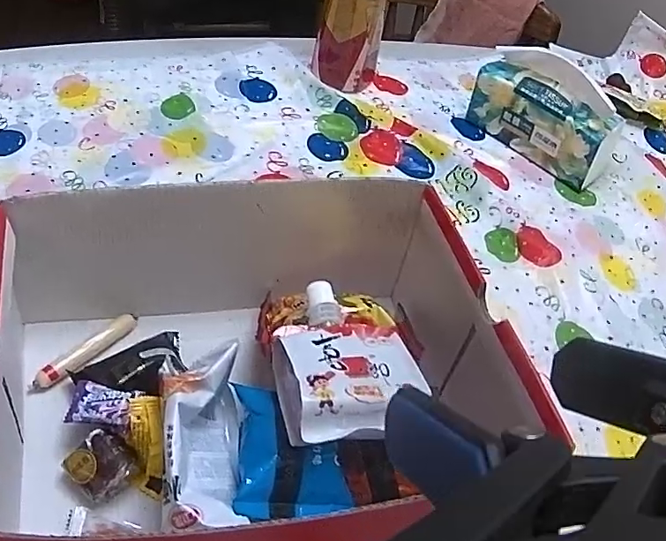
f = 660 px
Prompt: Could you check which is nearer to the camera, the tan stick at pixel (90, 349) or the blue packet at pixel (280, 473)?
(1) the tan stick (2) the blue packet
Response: (2) the blue packet

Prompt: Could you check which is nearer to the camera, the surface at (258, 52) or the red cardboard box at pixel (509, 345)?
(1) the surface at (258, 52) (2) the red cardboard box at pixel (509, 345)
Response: (2) the red cardboard box at pixel (509, 345)

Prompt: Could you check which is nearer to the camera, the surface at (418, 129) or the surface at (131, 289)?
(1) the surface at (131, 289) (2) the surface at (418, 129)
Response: (1) the surface at (131, 289)

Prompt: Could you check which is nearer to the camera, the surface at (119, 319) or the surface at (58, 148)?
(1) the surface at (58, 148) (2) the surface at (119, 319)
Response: (2) the surface at (119, 319)

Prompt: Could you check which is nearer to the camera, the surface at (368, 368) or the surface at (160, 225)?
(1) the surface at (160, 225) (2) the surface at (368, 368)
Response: (2) the surface at (368, 368)

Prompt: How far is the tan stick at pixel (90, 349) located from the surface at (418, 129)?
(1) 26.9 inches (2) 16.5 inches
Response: (2) 16.5 inches

